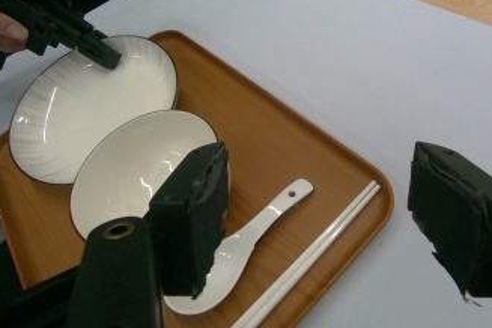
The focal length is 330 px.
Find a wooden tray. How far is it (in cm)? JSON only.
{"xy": [282, 149], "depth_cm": 30.3}
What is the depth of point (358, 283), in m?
0.231
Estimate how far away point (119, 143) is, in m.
0.260
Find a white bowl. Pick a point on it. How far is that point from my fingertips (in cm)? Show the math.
Where the fingertips would meet: pixel (317, 166), depth ≈ 11.2 cm
White bowl: pixel (82, 98), depth ≈ 37.2 cm
Ahead = object depth − fingertip depth = 37.2 − 11.2 = 26.0 cm
Right of the fingertips ≈ -24.8 cm
Down from the fingertips ≈ -6.2 cm
Total distance = √(ahead² + right² + down²) = √(26.0² + (-24.8)² + (-6.2)²) = 36.5 cm
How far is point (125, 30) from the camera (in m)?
0.473
